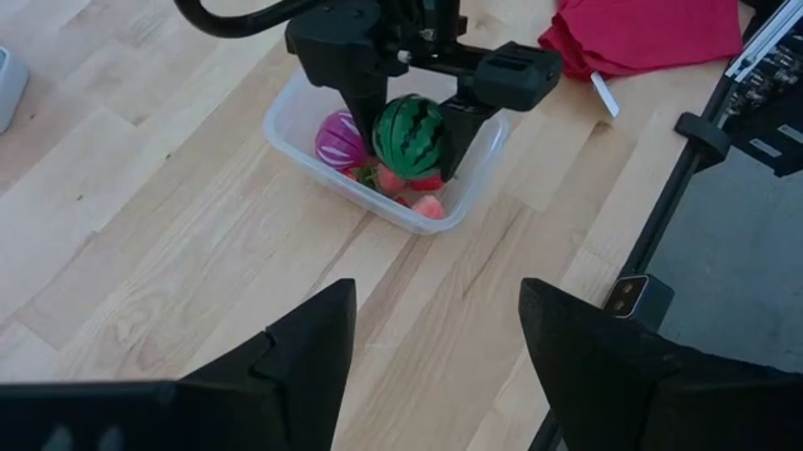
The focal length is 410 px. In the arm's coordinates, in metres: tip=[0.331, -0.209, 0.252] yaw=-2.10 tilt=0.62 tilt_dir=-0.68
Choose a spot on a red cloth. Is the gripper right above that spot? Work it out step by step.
Red cloth: at (615, 36)
Going straight down, the gripper lands at: (385, 327)
Error right in the picture ≈ 0.240 m
Error up in the picture ≈ 0.301 m
Picture right, in the arm's axes = (cos(yaw), sin(yaw)) = (cos(-2.10), sin(-2.10)) = (-0.505, -0.863)
Picture up, in the arm's axes = (-sin(yaw), cos(yaw)) = (0.863, -0.505)
Move = error right × picture right + error up × picture up = 0.240 × (-0.505, -0.863) + 0.301 × (0.863, -0.505) = (0.139, -0.359) m
Target = tip + move = (0.331, -0.209) + (0.139, -0.359) = (0.470, -0.568) m
Distance to move = √(0.139² + (-0.359)²) = 0.385 m
Lined up (within 0.02 m)? 0.385 ≥ 0.02, so no
